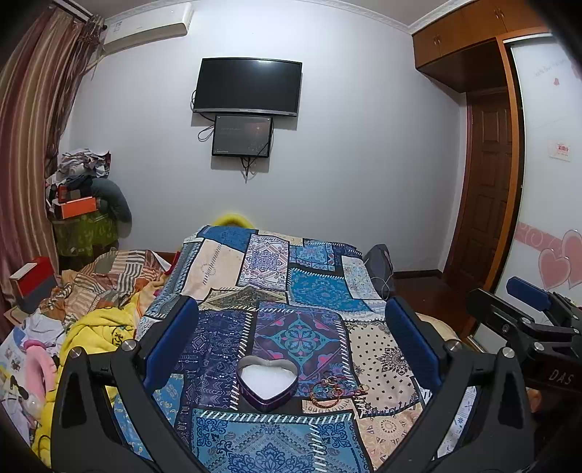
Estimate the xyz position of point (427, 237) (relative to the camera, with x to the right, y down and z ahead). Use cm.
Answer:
(134.5, 2.8, 192.3)

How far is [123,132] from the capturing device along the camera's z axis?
1.258m

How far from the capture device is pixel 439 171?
1.732 meters

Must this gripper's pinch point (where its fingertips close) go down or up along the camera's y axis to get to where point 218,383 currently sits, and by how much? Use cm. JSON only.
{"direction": "down", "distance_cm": 21.1}

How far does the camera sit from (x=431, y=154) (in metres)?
1.674

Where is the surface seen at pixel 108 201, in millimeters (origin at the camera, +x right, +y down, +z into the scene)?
(-1335, -241, 1204)

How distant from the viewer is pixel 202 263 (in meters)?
0.723

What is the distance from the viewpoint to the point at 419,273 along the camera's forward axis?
6.661 feet

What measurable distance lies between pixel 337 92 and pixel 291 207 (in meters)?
0.969

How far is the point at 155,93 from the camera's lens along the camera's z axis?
4.009 ft

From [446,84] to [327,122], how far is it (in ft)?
4.843

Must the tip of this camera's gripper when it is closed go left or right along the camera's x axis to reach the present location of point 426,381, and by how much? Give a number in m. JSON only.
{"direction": "right", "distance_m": 0.054}

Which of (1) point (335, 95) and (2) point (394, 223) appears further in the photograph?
(2) point (394, 223)

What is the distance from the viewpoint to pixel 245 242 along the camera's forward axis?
2.997ft

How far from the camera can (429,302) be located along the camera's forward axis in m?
1.634

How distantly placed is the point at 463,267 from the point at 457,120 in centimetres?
148.9

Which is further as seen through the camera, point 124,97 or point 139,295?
point 124,97

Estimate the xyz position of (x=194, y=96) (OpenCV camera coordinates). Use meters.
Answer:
(-0.679, -0.964, 1.238)

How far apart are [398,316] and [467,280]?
7.182ft

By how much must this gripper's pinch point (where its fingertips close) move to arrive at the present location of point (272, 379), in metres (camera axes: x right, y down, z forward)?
(-0.031, 0.193, 0.166)

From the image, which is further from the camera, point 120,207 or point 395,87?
point 395,87

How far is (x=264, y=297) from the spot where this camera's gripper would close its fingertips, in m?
0.474

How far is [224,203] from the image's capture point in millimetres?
1572

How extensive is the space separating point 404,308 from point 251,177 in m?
1.556

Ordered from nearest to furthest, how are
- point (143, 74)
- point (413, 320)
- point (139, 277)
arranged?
1. point (413, 320)
2. point (139, 277)
3. point (143, 74)

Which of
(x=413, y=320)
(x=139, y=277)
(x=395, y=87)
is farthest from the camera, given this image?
(x=395, y=87)

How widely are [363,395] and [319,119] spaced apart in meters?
1.628
